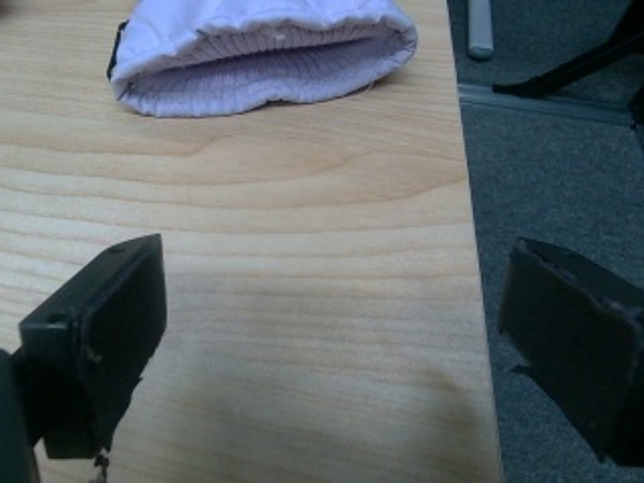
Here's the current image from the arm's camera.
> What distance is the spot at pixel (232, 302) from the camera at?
approx. 4.9 in
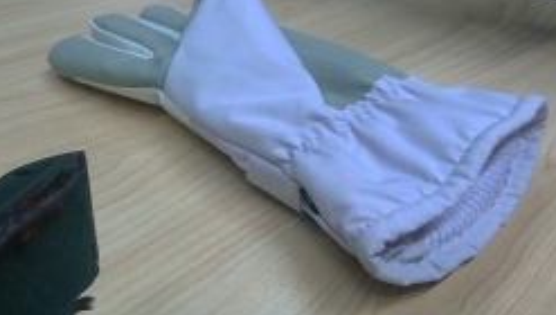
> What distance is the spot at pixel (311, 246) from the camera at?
approx. 7.0 in
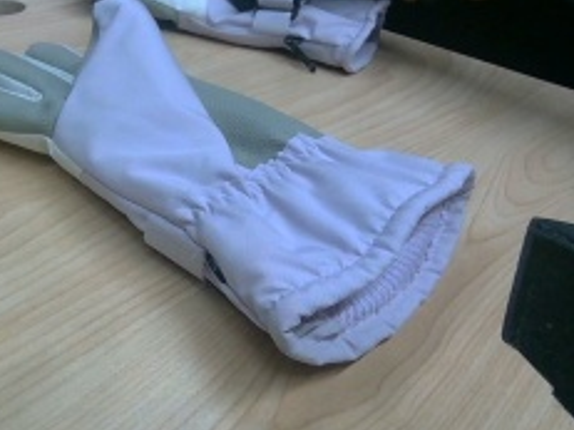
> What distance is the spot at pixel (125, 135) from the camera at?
approx. 7.6 in
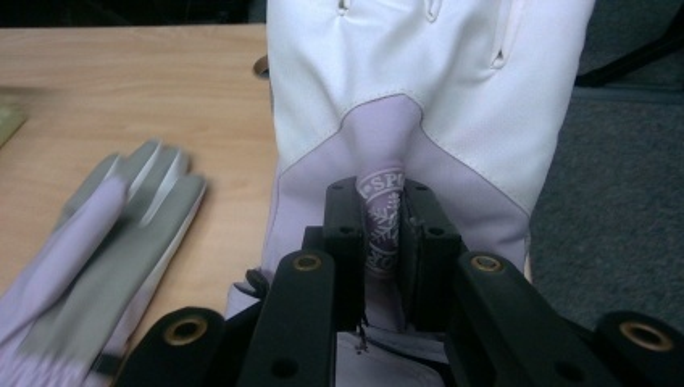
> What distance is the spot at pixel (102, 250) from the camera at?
approx. 10.0 in
